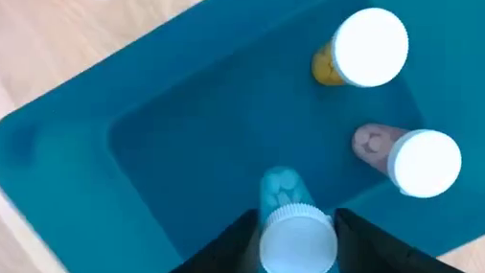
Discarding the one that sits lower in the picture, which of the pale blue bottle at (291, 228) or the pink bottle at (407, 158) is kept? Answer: The pink bottle.
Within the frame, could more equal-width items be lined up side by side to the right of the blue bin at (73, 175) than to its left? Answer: Yes.
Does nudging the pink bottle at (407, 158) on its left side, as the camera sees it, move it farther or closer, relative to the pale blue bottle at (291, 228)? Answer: Farther.
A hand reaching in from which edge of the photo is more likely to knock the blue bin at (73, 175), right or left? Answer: Left.
